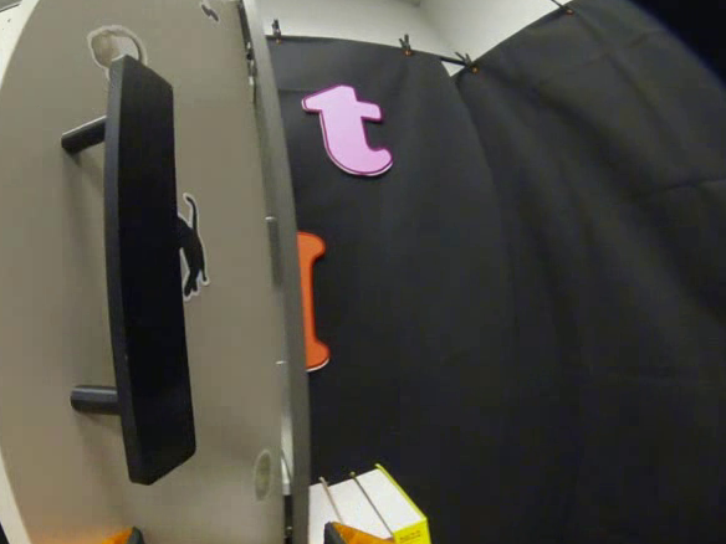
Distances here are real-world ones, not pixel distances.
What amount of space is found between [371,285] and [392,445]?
1.112 feet

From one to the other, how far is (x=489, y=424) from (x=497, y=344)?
185 mm

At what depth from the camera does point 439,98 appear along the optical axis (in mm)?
925

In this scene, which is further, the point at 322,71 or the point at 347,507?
the point at 322,71

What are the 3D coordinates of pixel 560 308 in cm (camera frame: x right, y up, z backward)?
(43.4, -6.1, -78.4)

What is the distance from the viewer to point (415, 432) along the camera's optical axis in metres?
0.704

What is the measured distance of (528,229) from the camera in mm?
862

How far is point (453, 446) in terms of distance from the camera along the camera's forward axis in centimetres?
72.6

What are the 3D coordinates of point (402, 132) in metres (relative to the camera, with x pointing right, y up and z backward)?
(0.109, 0.350, -0.842)

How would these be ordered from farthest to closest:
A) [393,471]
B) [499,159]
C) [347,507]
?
[499,159], [393,471], [347,507]

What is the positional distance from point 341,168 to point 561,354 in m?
0.612

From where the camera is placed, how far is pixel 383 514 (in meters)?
0.363

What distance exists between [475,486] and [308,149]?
0.849 metres

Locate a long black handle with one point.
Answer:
(148, 287)

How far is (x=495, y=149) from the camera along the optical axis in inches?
36.37

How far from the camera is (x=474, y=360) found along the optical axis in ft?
2.536

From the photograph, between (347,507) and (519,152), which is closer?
(347,507)

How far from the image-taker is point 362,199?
76.1 centimetres
